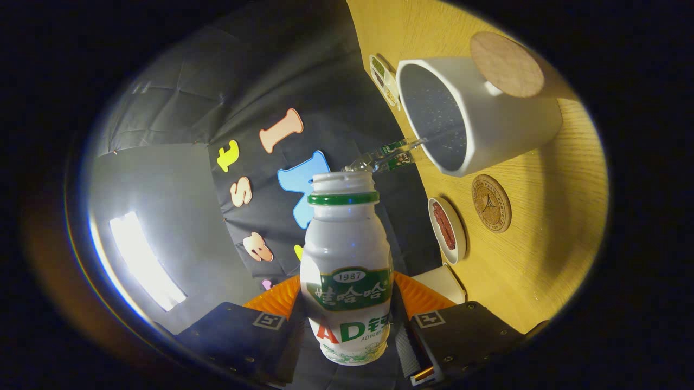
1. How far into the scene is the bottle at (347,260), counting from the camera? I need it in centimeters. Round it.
around 9 cm
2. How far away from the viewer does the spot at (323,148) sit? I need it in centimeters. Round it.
around 80 cm
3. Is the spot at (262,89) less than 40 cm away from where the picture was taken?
no
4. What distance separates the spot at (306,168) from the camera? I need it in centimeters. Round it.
around 85 cm
